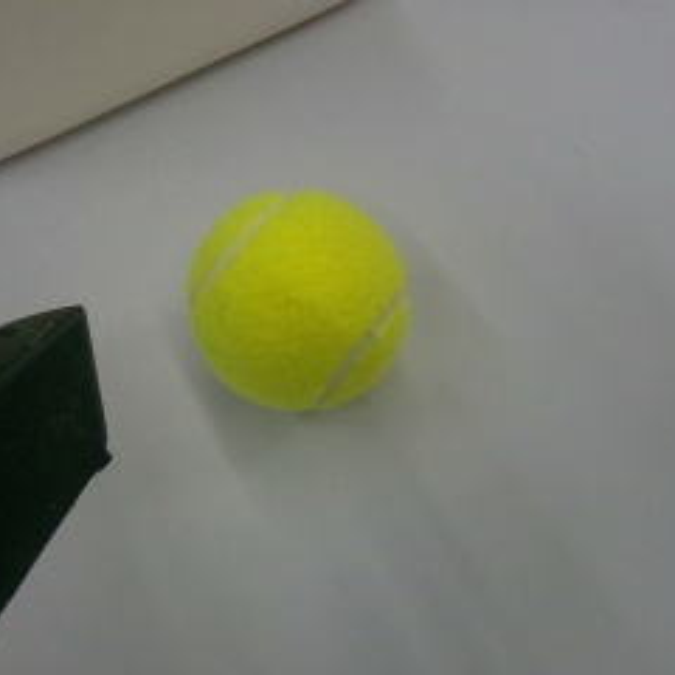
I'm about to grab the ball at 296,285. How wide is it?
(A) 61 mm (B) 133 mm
(A) 61 mm

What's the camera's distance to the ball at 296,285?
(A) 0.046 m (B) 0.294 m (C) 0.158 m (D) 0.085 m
(C) 0.158 m

